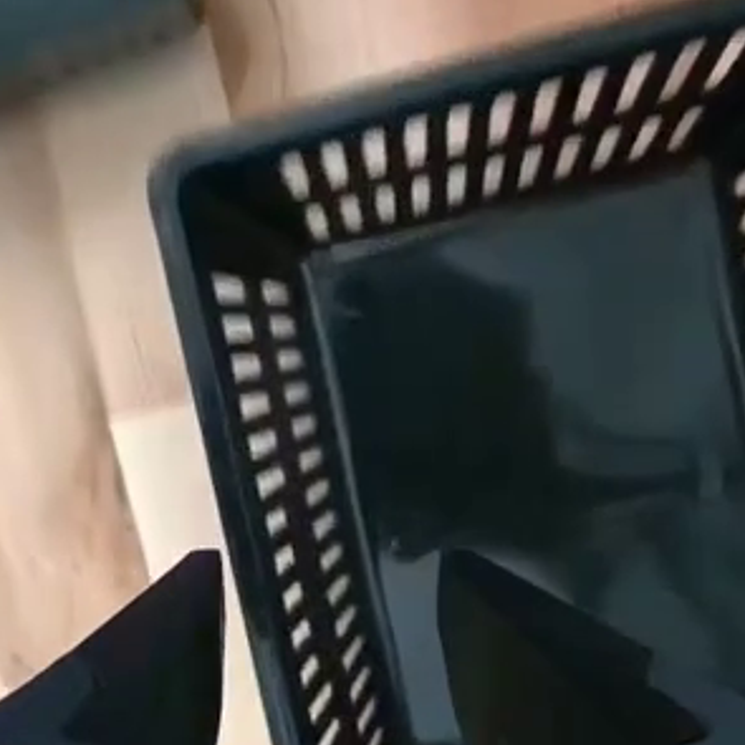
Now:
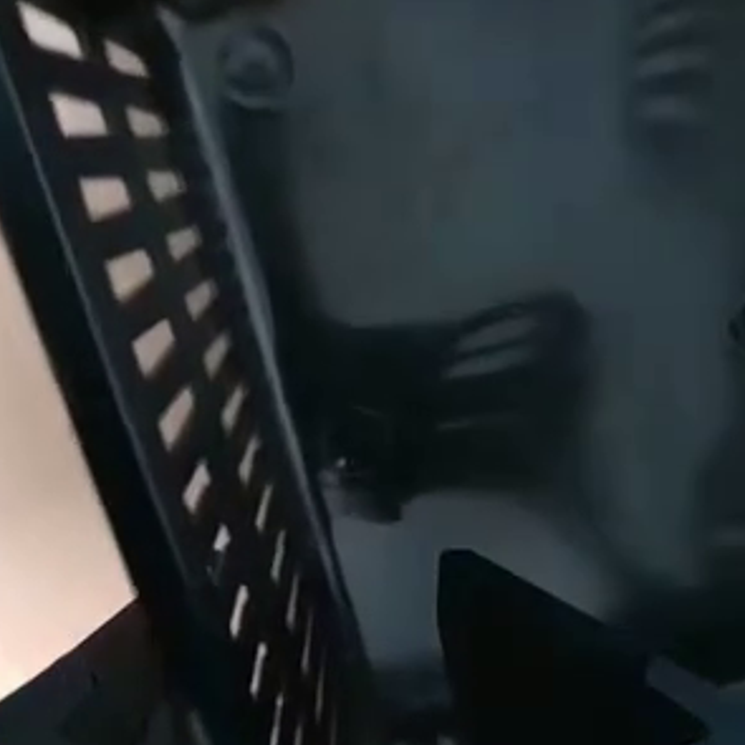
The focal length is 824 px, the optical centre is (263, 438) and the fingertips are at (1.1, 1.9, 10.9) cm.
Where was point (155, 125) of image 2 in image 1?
[288, 329]
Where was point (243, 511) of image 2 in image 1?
[318, 582]
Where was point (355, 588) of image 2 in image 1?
[402, 655]
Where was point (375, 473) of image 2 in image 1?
[413, 541]
